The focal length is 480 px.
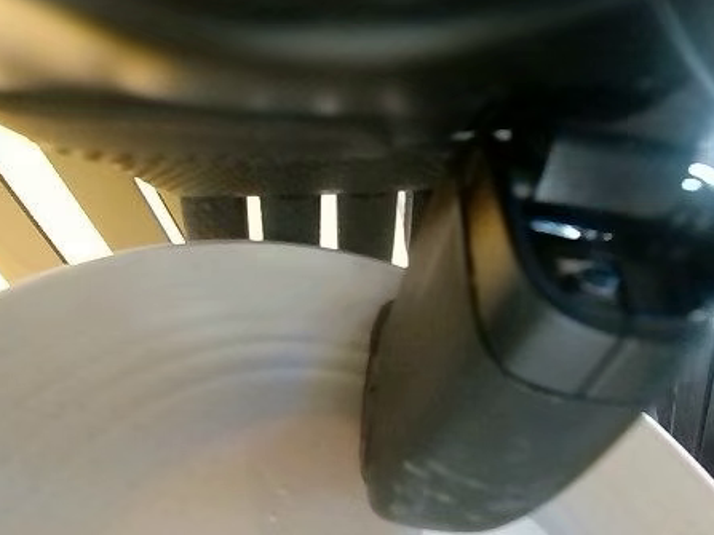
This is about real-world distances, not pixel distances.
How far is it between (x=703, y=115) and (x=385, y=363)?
0.049 metres

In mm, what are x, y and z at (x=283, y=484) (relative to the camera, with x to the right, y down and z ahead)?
(-14, 42, 89)

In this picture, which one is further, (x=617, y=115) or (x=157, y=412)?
(x=157, y=412)

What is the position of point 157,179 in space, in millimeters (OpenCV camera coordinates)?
(-32, -14, 78)

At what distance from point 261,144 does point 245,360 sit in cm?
4.0

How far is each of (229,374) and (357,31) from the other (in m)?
0.060

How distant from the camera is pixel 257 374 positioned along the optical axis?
0.288 feet

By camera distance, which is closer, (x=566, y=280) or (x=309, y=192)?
(x=566, y=280)

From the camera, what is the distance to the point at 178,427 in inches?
3.43

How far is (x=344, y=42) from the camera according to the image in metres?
0.054

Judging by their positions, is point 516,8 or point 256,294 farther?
point 256,294

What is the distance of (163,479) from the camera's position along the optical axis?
0.087 metres

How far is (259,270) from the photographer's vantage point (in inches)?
3.17

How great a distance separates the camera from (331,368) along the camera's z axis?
0.088 metres

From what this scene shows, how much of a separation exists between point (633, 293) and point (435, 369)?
0.023 metres

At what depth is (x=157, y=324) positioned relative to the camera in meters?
0.080

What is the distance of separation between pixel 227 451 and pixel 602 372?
0.068 m

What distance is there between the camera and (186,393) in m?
0.086

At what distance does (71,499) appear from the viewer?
80 millimetres

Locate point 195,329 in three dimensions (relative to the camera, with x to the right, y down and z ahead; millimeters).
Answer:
(-28, 11, 82)

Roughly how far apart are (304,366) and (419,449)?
0.094 ft
